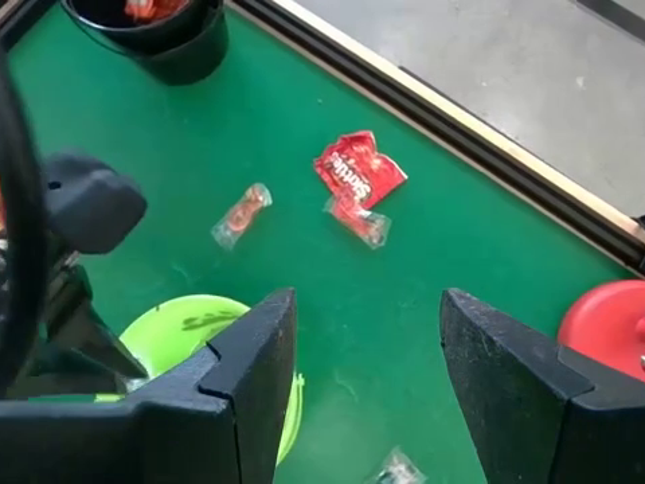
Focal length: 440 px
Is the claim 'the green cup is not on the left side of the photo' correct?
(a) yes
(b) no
b
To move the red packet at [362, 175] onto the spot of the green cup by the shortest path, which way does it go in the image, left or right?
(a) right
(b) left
b
